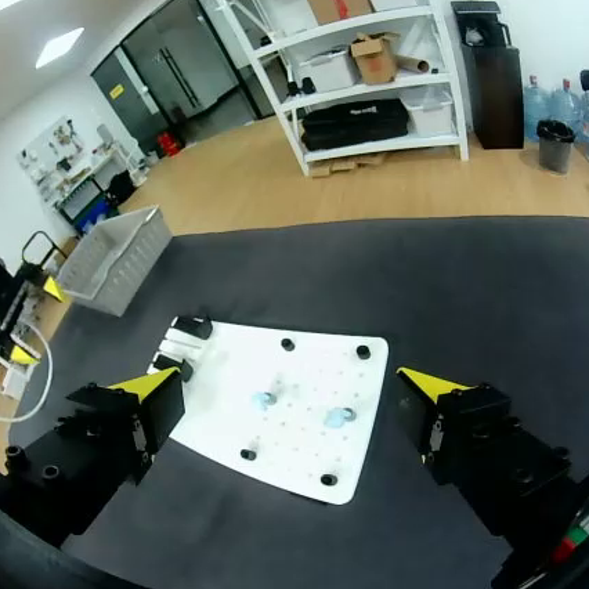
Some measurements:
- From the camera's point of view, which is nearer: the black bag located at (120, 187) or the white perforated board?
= white perforated board
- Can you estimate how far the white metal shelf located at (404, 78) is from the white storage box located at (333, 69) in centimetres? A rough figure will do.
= 41
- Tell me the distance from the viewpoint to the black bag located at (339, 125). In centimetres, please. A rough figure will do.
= 178
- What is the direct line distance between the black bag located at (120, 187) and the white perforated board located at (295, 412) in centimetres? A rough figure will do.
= 452
